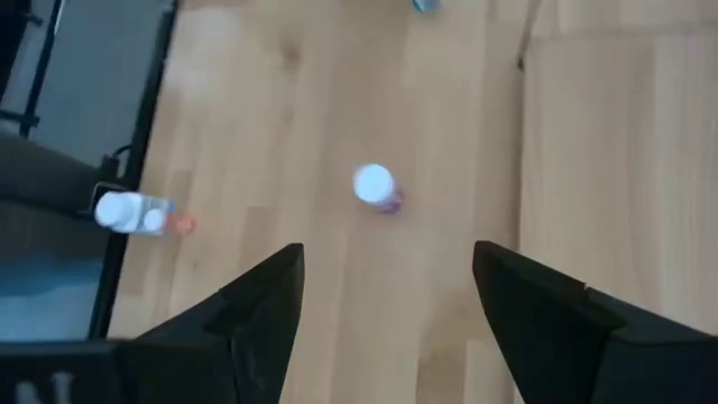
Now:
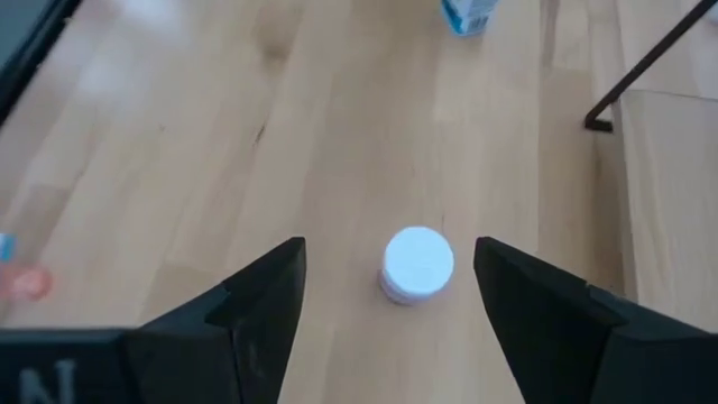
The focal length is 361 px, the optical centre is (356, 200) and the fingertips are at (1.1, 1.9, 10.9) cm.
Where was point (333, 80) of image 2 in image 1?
[332, 68]
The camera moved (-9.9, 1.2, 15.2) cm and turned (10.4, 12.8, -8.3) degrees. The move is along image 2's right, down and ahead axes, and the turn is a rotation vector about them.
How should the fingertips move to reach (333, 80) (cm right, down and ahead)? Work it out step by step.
Match in image 1: (332, 68)
Lens distortion: small
With the camera's turn undone = (332, 68) rotated by (-10.4, -12.8, 8.3) degrees = (266, 127)
Shift in x = 266 − 333 = -67 px
Pixels from centre = 266 − 356 = -90 px
Depth = (focal length × move right − pixels from centre × move ahead) ÷ shift = (361 × (-9.9) − (-90) × 15.2) ÷ (-67) = (-3573.9 − (-1368)) ÷ (-67) = -2205.9 ÷ (-67) = 32.9 cm
Right of the camera = (x − centre x) × depth ÷ focal length = (333 − 356) × 32.9 ÷ 361 = -2.1 cm
Down from the camera = (y − centre y) × depth ÷ focal length = (80 − 200) × 32.9 ÷ 361 = -10.9 cm
Offset = (right, down, depth) − fingertips = (-2.1, -10.9, 32.9) − (1.1, 1.9, 10.9) = (-3.2, -12.8, 22.0) cm
Between the fingers? no
